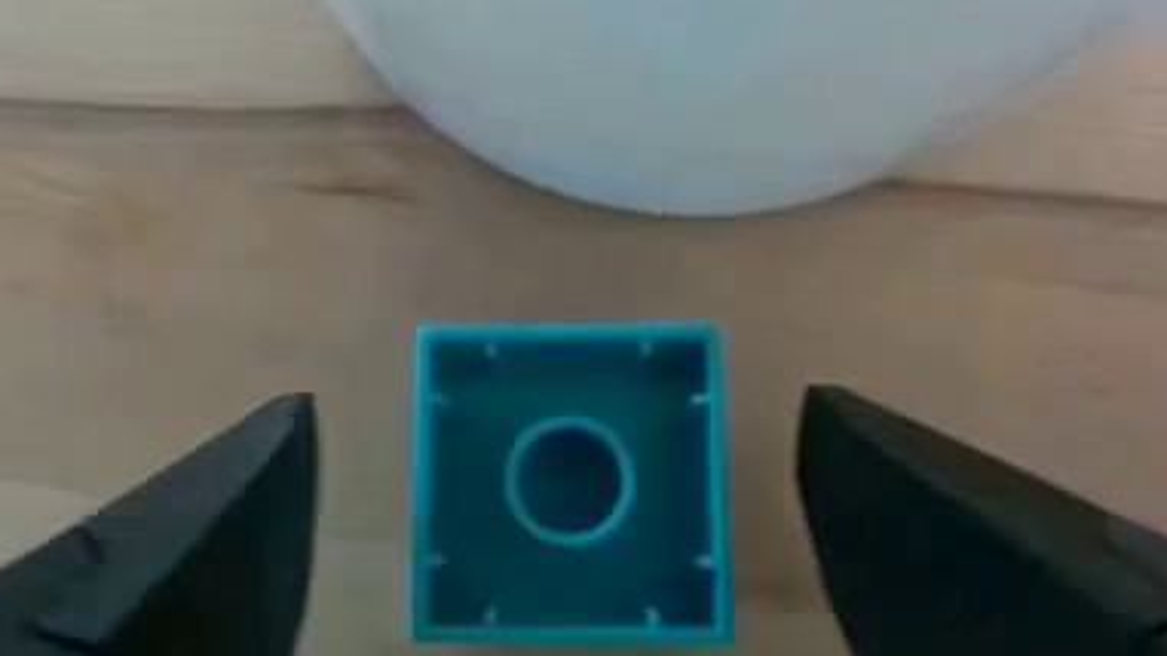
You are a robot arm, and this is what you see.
The distance between the lens and the small blue brick is 4 in.
